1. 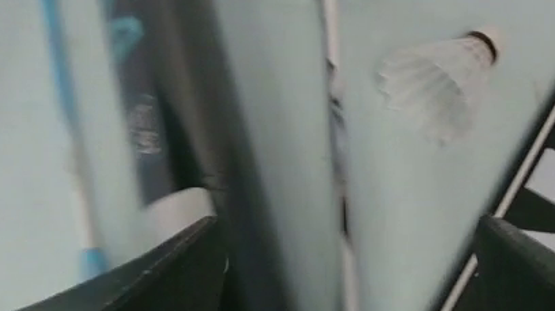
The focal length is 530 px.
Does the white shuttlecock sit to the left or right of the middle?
right
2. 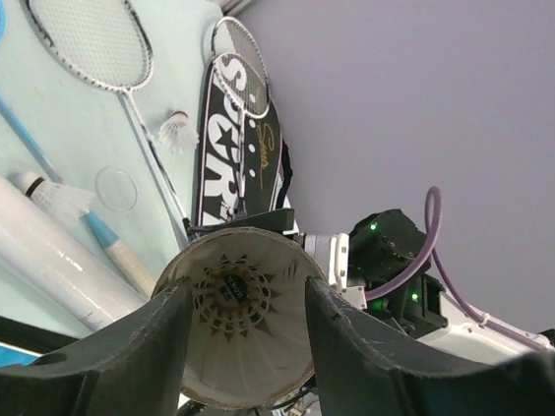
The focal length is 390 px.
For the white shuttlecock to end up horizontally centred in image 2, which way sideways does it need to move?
right
